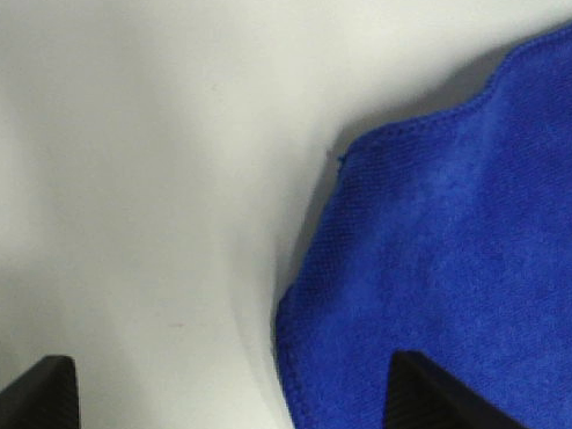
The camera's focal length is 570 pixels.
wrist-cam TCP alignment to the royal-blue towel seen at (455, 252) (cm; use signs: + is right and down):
(7, -1)
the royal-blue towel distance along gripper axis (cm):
6
